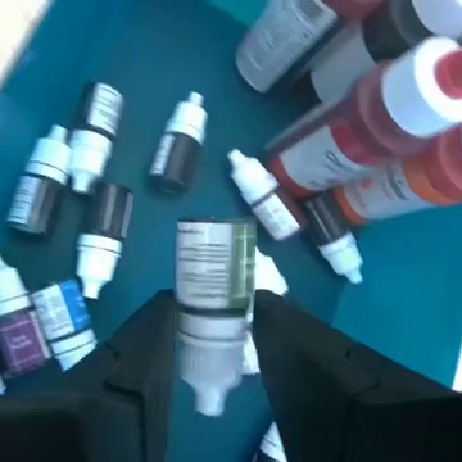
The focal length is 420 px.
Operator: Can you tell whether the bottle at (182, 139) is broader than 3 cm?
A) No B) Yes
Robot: A
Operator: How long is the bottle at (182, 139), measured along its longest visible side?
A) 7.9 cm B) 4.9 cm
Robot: B
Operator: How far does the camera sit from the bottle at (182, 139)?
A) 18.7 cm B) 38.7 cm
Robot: A
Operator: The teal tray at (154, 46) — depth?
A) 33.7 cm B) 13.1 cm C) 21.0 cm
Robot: C
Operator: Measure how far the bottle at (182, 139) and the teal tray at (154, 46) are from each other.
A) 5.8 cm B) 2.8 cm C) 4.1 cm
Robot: A
